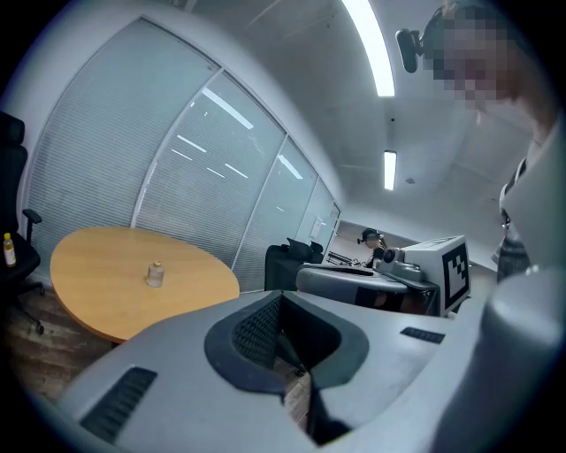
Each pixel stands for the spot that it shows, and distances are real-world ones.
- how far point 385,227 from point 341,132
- 9.5 feet.
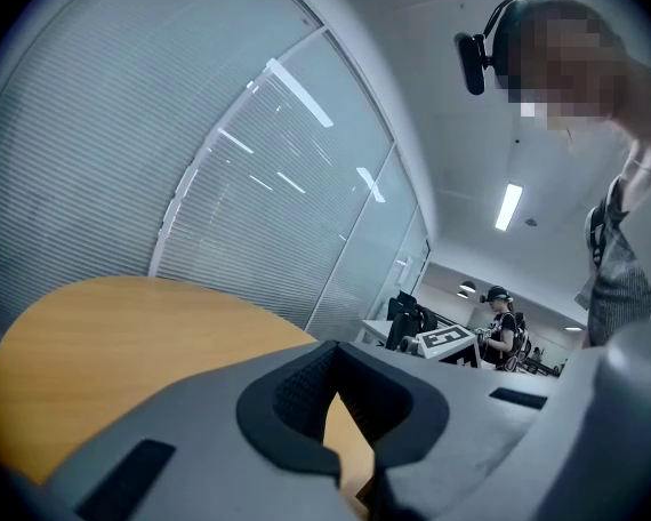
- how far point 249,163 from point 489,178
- 10.9 feet.
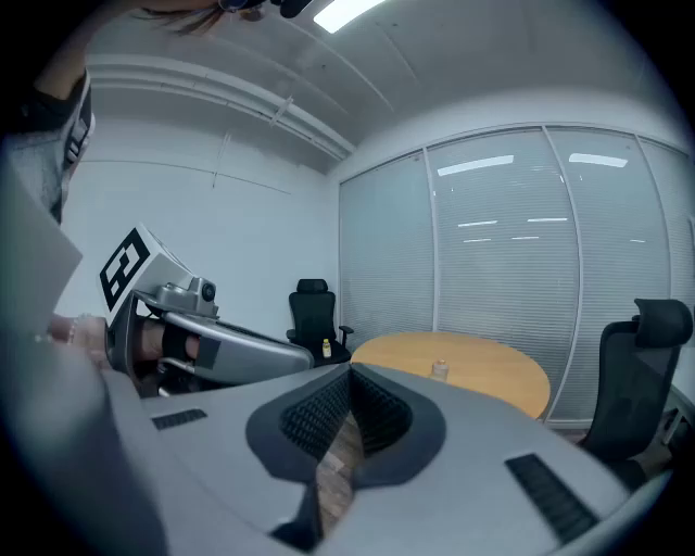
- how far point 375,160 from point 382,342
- 5.7 feet.
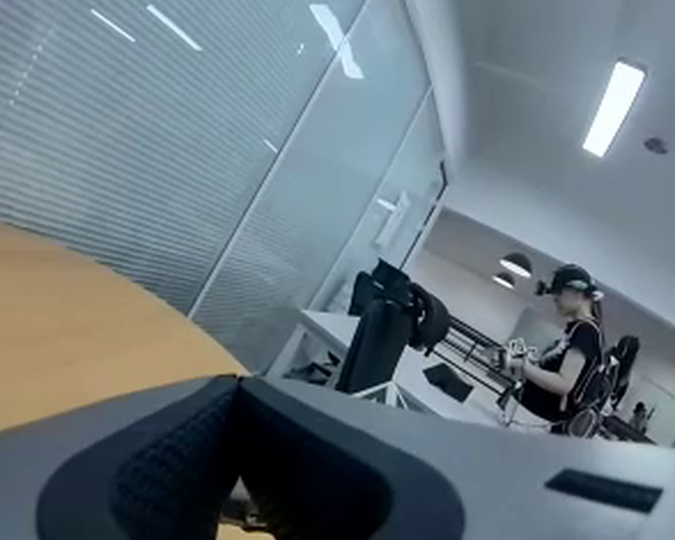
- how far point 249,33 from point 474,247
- 15.3 feet.
